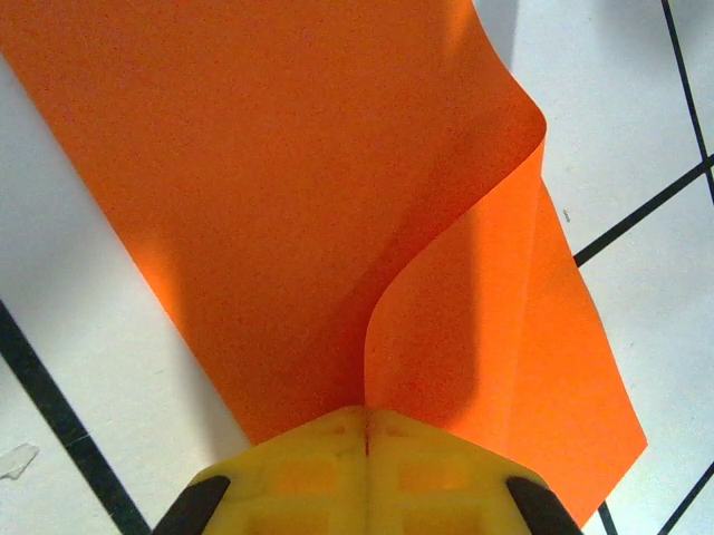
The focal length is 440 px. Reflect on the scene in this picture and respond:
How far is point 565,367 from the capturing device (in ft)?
0.402

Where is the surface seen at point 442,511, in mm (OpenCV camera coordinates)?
(12, 32, 59)

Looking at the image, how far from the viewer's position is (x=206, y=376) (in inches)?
3.21

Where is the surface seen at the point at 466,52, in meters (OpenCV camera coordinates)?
(0.027, -0.053, 0.107)

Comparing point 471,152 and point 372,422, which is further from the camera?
point 471,152

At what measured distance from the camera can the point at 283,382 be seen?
88 mm

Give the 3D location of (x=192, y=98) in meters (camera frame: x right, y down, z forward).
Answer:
(-0.029, -0.031, 0.079)

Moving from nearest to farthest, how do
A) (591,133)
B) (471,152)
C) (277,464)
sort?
(277,464), (471,152), (591,133)

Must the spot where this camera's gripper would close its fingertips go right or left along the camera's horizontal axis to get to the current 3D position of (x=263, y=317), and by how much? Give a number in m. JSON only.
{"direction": "left", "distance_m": 0.019}

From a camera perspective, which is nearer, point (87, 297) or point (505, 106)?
point (87, 297)

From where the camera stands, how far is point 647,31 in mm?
140

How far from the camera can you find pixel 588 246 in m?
0.128

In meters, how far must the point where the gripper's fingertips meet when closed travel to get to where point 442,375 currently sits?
0.023

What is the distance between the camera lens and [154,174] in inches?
3.03

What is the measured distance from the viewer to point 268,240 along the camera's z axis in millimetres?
86

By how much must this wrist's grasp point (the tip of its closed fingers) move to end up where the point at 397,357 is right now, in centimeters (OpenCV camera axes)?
(0.8, -1.5, 0.3)

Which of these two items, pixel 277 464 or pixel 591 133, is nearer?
pixel 277 464

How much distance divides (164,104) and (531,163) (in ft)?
0.289

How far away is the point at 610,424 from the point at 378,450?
97 mm

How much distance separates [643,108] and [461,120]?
76mm

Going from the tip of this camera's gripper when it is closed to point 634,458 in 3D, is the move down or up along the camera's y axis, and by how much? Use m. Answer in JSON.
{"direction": "down", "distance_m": 0.025}

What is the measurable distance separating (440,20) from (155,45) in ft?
0.211

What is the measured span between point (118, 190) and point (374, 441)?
61 millimetres

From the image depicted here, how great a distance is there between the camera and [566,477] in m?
0.123

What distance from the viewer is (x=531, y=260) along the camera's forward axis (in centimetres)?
11.6

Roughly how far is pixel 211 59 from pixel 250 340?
0.174 ft

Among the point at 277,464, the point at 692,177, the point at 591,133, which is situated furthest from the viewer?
the point at 692,177
